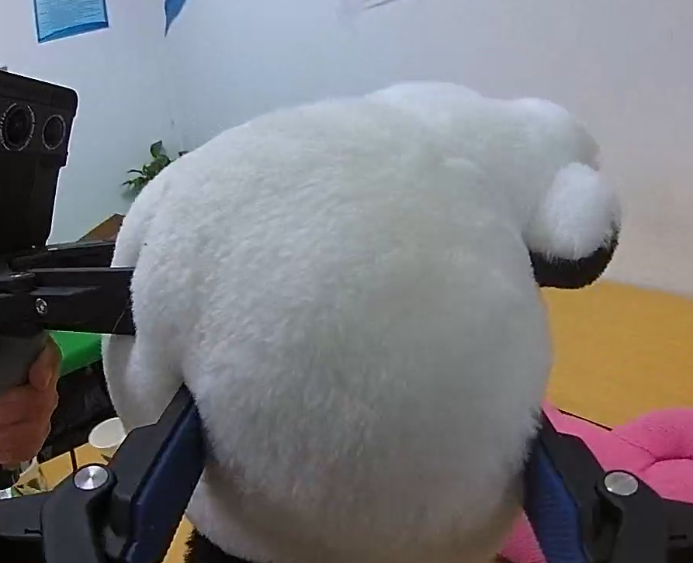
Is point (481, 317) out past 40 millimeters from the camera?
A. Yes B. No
A
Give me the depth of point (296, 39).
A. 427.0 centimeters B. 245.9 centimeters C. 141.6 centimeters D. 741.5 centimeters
C
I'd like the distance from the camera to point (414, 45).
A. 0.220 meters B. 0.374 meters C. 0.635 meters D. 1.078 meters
D
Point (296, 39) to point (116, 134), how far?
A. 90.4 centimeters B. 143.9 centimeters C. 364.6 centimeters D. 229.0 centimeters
B
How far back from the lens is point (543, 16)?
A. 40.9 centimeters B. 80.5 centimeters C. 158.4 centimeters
B
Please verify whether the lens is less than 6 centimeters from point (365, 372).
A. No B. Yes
A
